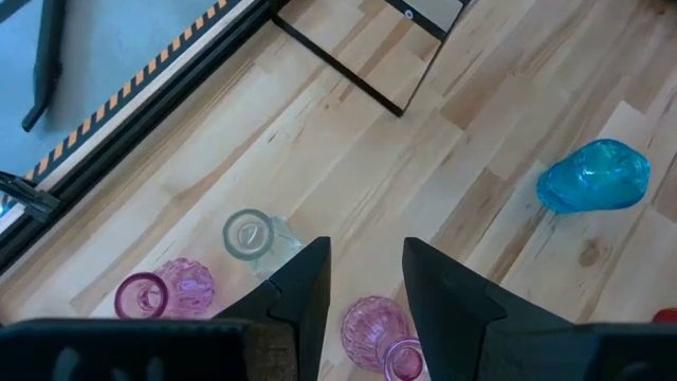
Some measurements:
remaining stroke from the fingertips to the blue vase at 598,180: 8.3 in
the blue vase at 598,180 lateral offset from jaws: right by 9.2 in
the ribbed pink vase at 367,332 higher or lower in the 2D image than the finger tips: lower
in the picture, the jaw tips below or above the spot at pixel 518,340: above
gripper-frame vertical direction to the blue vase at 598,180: down
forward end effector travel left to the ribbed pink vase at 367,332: 5.8 in
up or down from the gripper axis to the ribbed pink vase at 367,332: down
